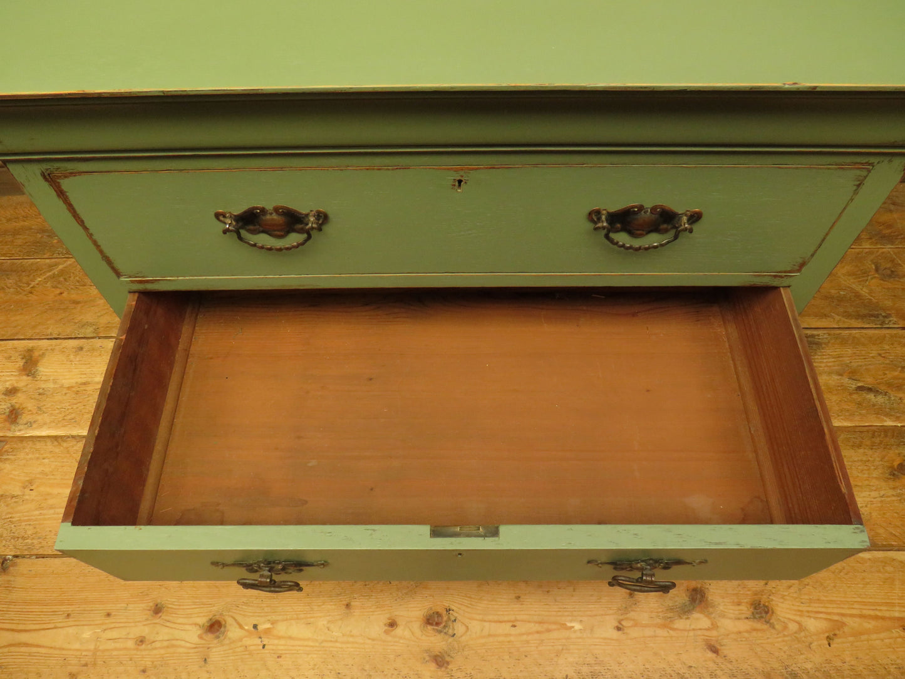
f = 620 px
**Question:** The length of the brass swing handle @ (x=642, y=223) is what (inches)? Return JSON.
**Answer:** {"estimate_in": 4.5}

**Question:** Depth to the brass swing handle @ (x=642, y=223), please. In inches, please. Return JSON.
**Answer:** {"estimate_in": 26.6}

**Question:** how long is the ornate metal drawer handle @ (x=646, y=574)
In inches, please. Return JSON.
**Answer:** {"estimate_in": 4.6}

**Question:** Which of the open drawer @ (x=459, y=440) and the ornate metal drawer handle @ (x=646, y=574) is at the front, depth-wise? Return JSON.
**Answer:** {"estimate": "ornate metal drawer handle"}

